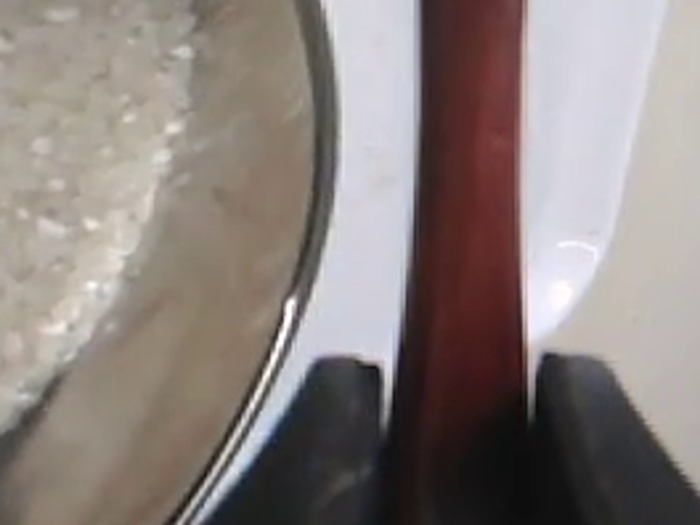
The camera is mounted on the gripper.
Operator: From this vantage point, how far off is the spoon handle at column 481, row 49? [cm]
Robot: 9.5 centimeters
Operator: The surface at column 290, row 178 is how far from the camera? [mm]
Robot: 172 millimeters
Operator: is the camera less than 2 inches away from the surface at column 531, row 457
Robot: no
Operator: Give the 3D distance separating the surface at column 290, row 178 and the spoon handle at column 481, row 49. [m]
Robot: 0.080 meters
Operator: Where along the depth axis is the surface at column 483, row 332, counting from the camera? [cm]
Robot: 10.5 centimeters
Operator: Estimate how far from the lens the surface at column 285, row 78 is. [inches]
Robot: 6.4 inches
